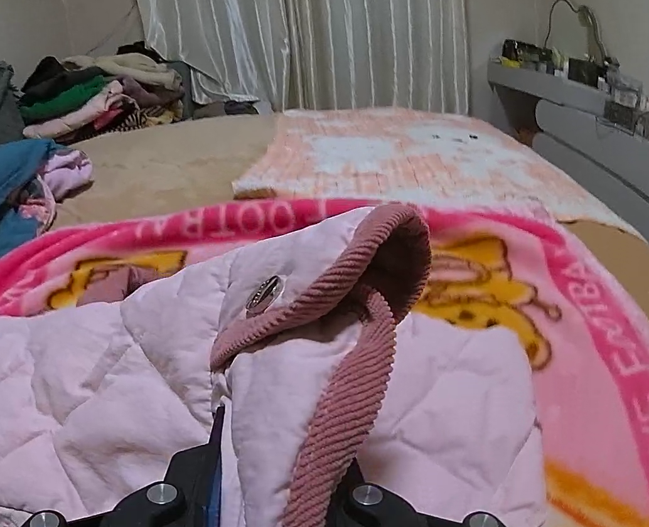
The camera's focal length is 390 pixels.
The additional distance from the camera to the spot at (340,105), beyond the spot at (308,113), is 1032 millimeters.
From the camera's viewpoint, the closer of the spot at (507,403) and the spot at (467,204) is the spot at (507,403).
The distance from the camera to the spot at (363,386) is 84 millimeters.
